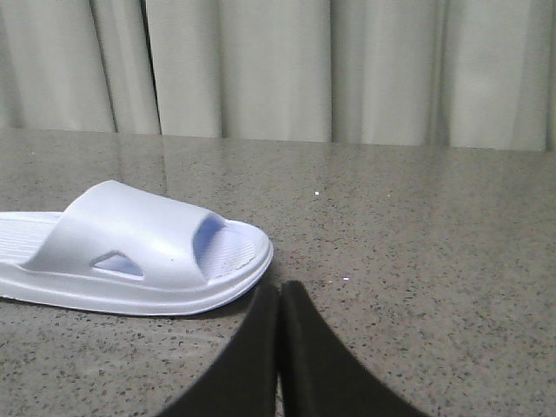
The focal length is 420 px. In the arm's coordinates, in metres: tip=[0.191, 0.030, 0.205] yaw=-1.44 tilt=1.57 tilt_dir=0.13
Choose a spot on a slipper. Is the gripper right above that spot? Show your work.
Slipper: at (126, 251)
Where the gripper would land: below the image
Gap right in the image ≈ -0.090 m
Gap up in the image ≈ 0.126 m
Image right, in the arm's axes = (cos(yaw), sin(yaw)) = (cos(-1.44), sin(-1.44)) = (0.130, -0.991)
Image up, in the arm's axes = (-sin(yaw), cos(yaw)) = (0.991, 0.130)
Move = gap right × image right + gap up × image up = -0.090 × (0.130, -0.991) + 0.126 × (0.991, 0.130) = (0.113, 0.106) m
New position = tip + move = (0.191, 0.030) + (0.113, 0.106) = (0.304, 0.136) m
Length of the move = √(0.113² + 0.106²) = 0.155 m
Lined up (within 0.02 m)? 0.155 ≥ 0.02, so no
